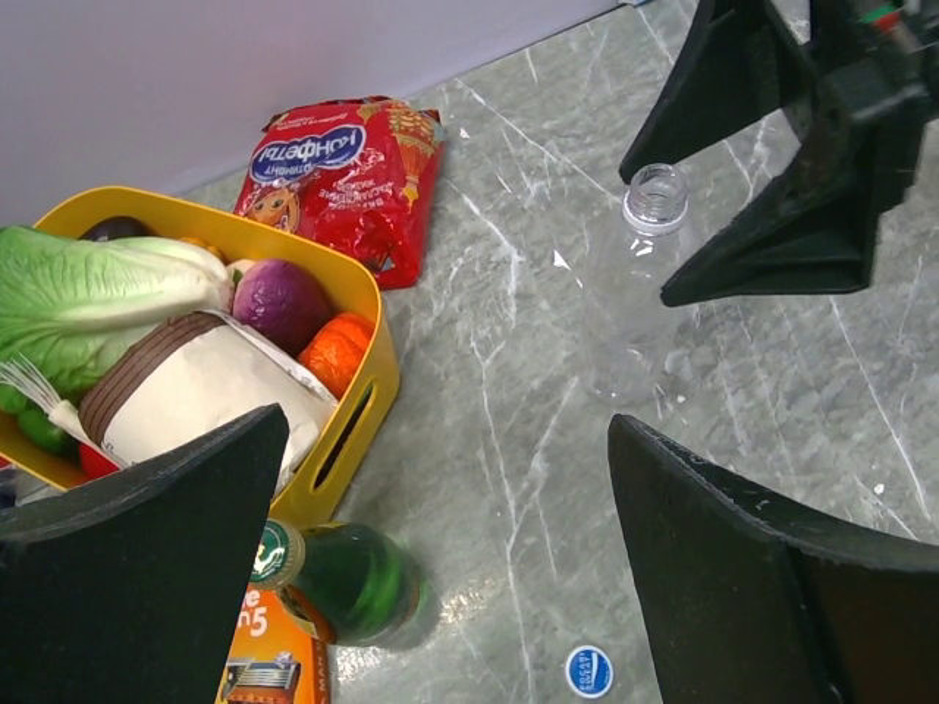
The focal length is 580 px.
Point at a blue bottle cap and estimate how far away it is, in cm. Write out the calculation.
Pixel: (589, 668)
Endpoints: (565, 672), (612, 672)
Size in pixels = 612 - 565 = 47 px
True size ≈ 2.9 cm
Depth = focal length × true size / size in pixels = 580 × 2.9 / 47 = 35.8 cm
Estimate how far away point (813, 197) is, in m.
0.189
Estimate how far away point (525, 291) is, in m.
0.505
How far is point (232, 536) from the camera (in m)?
0.115
